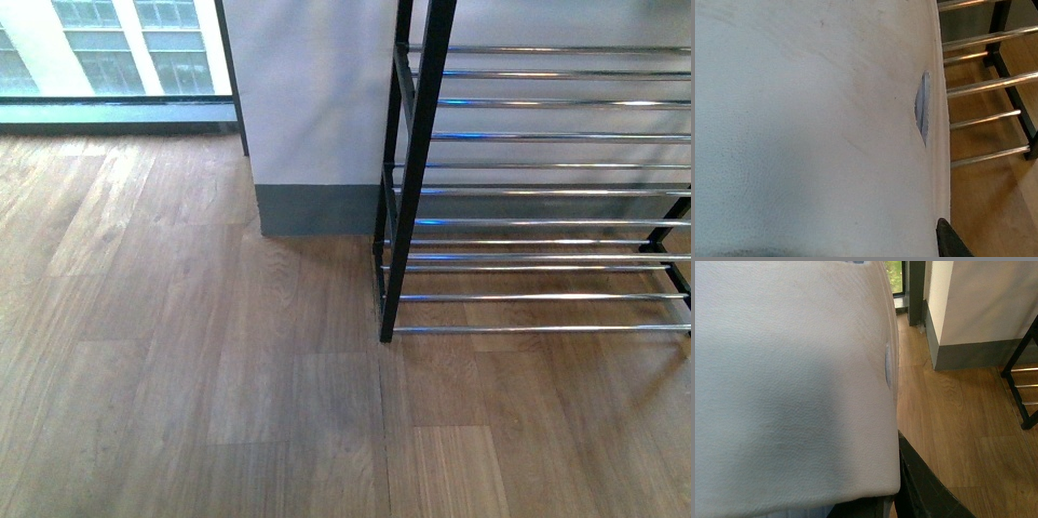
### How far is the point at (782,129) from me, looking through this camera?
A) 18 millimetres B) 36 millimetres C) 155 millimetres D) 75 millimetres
D

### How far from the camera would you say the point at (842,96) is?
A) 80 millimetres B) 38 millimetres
A

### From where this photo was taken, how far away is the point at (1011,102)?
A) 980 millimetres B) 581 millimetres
B

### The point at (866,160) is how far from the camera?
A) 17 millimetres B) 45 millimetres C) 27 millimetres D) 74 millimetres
D

